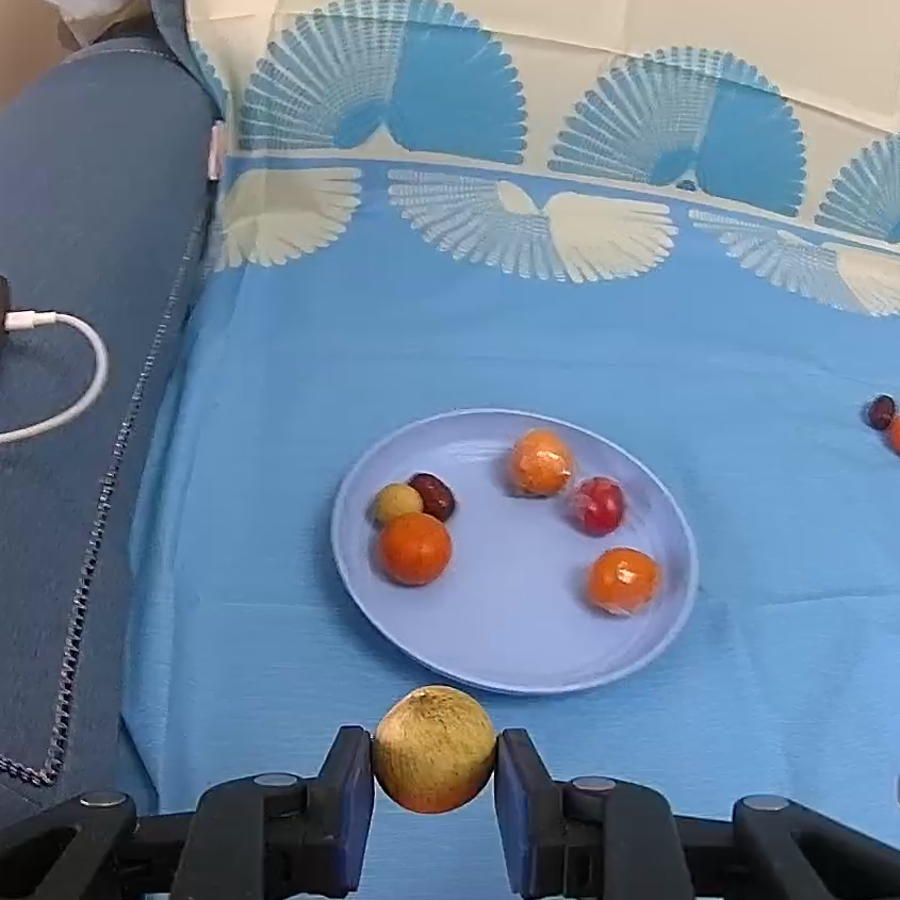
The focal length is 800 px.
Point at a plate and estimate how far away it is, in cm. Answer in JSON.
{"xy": [504, 619], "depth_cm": 41.7}
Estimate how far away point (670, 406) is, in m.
0.550
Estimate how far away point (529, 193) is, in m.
0.705
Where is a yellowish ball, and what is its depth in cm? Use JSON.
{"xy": [434, 745], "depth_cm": 13.9}
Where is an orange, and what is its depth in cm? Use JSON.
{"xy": [415, 547], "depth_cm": 41.2}
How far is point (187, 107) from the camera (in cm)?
57.6
